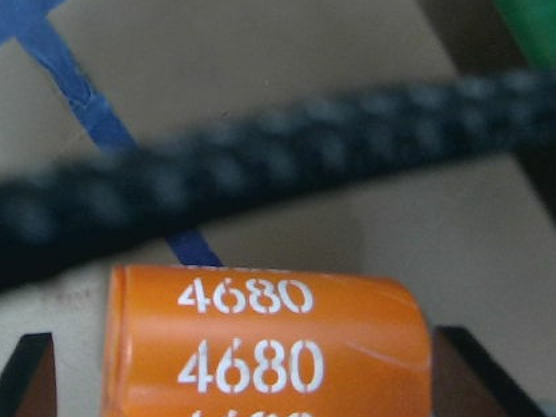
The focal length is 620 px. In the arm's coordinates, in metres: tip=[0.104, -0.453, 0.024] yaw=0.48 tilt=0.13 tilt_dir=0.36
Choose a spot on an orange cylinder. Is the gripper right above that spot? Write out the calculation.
Orange cylinder: pixel (223, 353)
Spot straight below the gripper: (237, 343)
Gap right in the picture ≈ -0.009 m
Gap up in the picture ≈ 0.014 m
Picture right, in the arm's axes = (cos(yaw), sin(yaw)) = (cos(0.48), sin(0.48)) = (0.887, 0.462)
Picture up, in the arm's axes = (-sin(yaw), cos(yaw)) = (-0.462, 0.887)
Move = gap right · picture right + gap up · picture up = -0.009 · (0.887, 0.462) + 0.014 · (-0.462, 0.887) = (-0.014, 0.008) m
Goal = tip + move = (0.104, -0.453) + (-0.014, 0.008) = (0.090, -0.445) m
Distance to move = √((-0.014)² + 0.008²) = 0.016 m
Lined up (within 0.02 m)? 0.016 < 0.02, so yes
